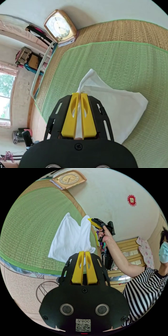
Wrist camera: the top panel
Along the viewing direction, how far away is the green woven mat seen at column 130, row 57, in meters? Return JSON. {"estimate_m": 0.279}
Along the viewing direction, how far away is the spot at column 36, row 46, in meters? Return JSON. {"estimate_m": 1.421}
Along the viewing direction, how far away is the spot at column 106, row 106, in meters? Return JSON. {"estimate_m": 0.266}
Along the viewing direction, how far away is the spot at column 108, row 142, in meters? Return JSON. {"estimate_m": 0.040}
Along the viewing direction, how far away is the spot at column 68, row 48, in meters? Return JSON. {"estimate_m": 0.650}
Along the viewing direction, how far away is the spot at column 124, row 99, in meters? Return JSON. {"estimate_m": 0.240}
